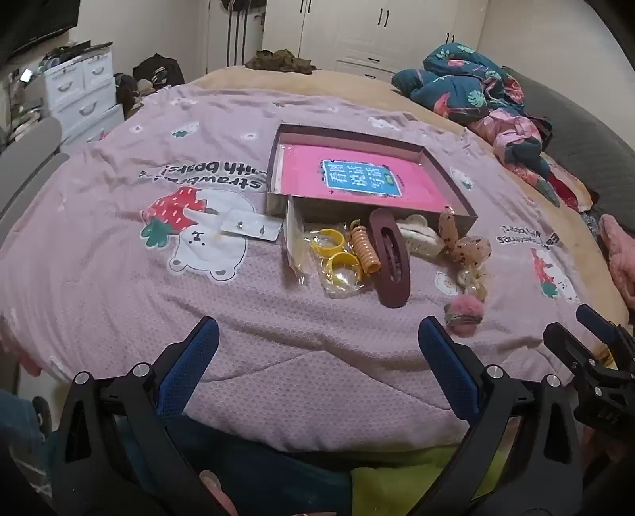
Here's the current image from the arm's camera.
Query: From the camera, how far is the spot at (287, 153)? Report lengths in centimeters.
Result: approximately 40 centimeters
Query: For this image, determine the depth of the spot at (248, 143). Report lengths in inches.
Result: approximately 16 inches
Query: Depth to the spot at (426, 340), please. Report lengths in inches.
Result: approximately 4 inches
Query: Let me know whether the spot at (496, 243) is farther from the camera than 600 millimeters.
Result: no
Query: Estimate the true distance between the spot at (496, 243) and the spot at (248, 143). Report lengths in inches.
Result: approximately 18 inches
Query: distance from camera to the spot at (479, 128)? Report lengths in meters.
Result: approximately 0.87 meters
